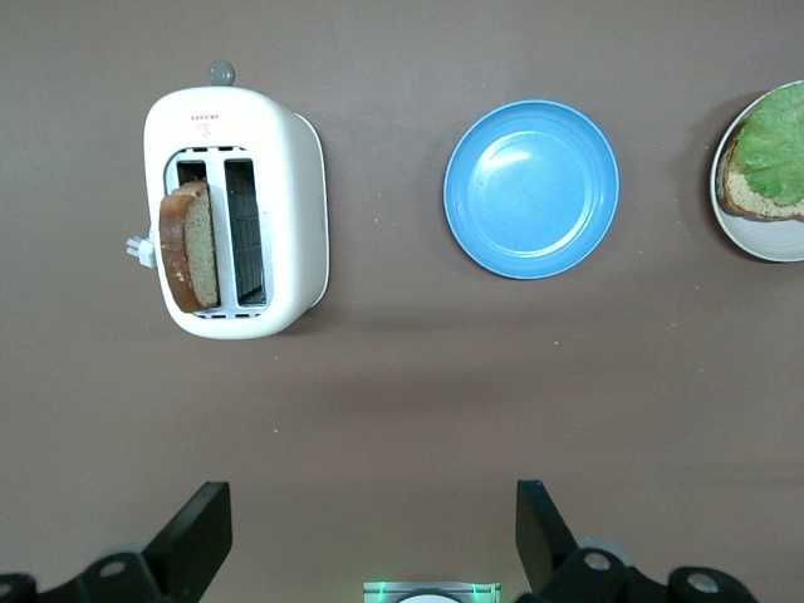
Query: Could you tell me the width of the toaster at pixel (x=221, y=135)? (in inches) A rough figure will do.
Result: 7 inches
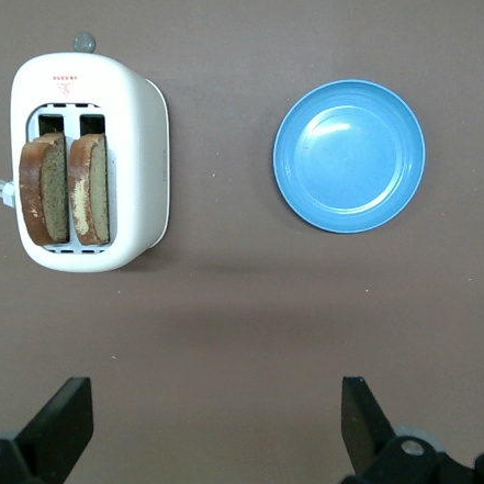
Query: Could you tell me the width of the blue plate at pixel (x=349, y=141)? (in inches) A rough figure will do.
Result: 8 inches
